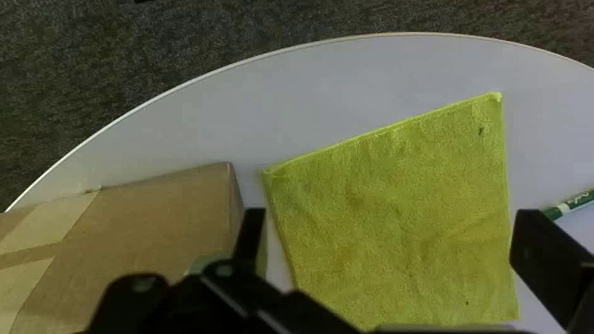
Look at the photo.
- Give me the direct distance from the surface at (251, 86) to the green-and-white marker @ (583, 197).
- 48.1cm
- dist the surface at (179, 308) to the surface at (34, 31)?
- 128.6cm
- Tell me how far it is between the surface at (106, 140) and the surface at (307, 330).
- 49.7cm
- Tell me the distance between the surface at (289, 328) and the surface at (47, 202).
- 54.0cm
